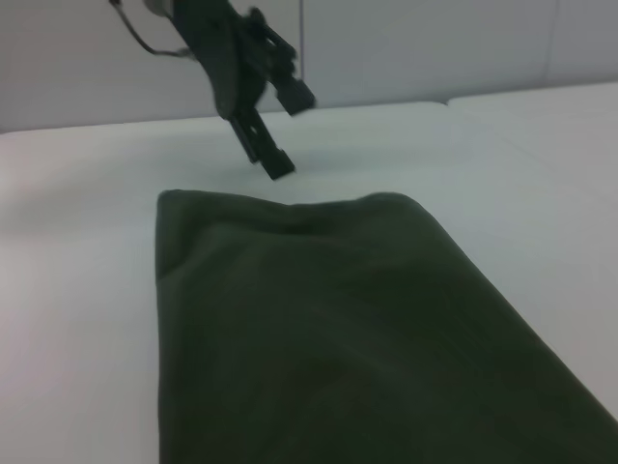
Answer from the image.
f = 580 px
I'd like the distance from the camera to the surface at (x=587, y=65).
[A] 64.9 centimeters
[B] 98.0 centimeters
B
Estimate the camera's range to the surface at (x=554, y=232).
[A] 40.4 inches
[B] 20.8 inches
B
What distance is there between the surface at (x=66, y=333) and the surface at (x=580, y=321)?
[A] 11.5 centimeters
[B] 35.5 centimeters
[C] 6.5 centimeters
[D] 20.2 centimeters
B
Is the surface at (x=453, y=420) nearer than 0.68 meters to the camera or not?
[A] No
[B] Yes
B
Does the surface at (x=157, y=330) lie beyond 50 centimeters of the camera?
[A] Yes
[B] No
B
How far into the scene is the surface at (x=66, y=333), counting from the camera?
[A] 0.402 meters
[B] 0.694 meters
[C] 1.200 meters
A
